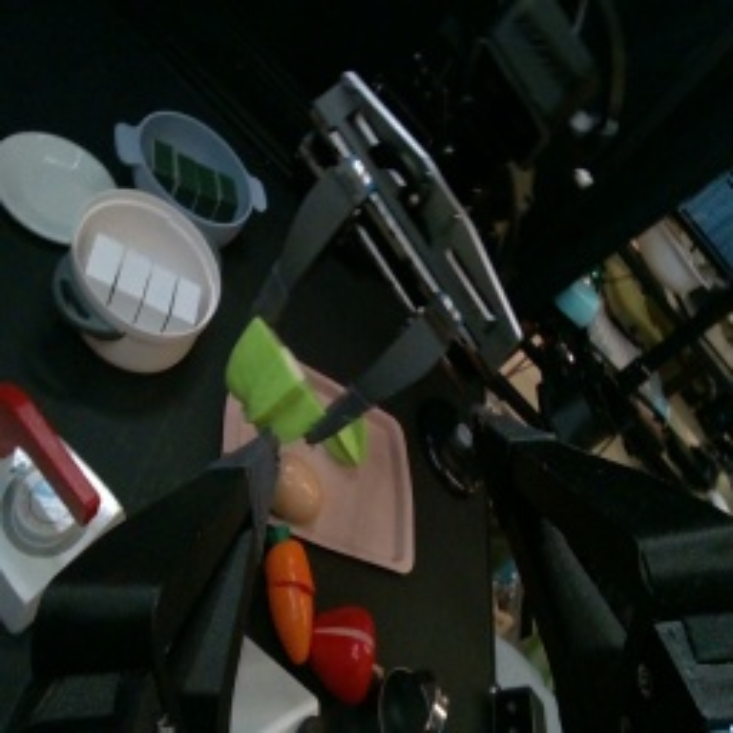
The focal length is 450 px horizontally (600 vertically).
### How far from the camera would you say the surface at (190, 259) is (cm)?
38.7 centimetres

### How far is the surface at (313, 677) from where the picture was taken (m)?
0.339 metres

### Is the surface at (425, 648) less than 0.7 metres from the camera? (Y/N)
Y

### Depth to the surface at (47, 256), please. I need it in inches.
14.1 inches

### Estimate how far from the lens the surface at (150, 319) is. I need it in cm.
34.8 centimetres

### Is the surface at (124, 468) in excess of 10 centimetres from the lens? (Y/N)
Y

